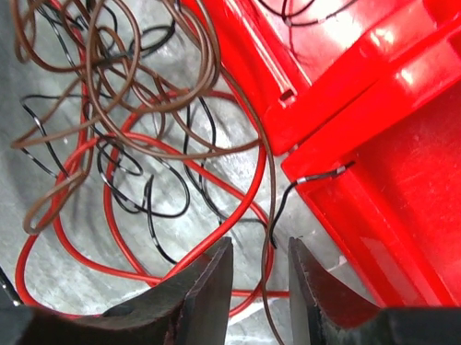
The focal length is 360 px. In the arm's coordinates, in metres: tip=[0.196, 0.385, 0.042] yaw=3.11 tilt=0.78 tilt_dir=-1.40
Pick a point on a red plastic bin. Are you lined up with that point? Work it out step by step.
Red plastic bin: pixel (441, 215)
Going straight down, the gripper lands at: (271, 235)
Error right in the image ≈ 0.075 m
Error up in the image ≈ 0.011 m
Image right, in the arm's axes = (cos(yaw), sin(yaw)) = (cos(3.11), sin(3.11)) = (-1.000, 0.032)
Image up, in the arm's axes = (-sin(yaw), cos(yaw)) = (-0.032, -1.000)
Move = error right * image right + error up * image up = 0.075 * (-1.000, 0.032) + 0.011 * (-0.032, -1.000) = (-0.075, -0.009) m
New position = tip + move = (0.196, 0.385) + (-0.075, -0.009) = (0.121, 0.376) m
Length of the move = sqrt((-0.075)^2 + (-0.009)^2) = 0.076 m
Lined up (within 0.02 m)? 0.076 >= 0.02, so no
